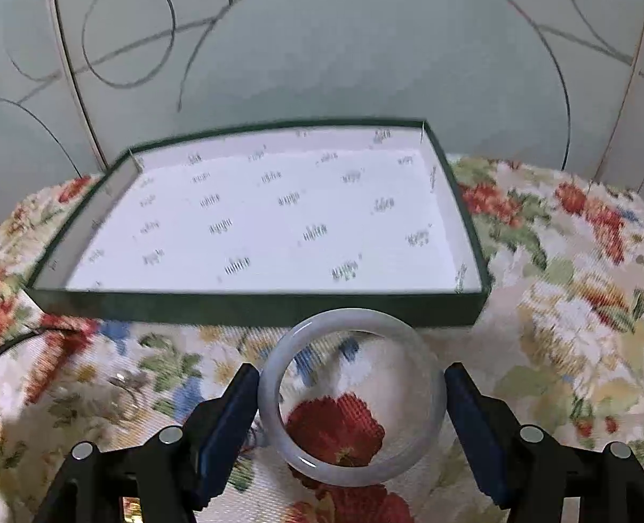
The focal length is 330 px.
The distance between the lens and the spot at pixel <259, 135> is 312 millimetres.
The distance between the lens and the spot at pixel <470, 445> is 78 millimetres.
The actual distance between the spot at pixel <259, 135> and the spot at pixel <388, 21> is close to 175 millimetres.
Between the spot at pixel <388, 21> and the spot at pixel <418, 445>, the one that lies farther from the camera is the spot at pixel <388, 21>.
The camera is separated from the spot at pixel <101, 94> by 326 millimetres.
Between the spot at pixel <307, 445> and the spot at pixel <169, 111>, the greater distance from the camera belongs to the spot at pixel <169, 111>.
Measured in 3D, the distance from the spot at pixel <101, 94> to the spot at pixel <418, 445> is 501 millimetres.
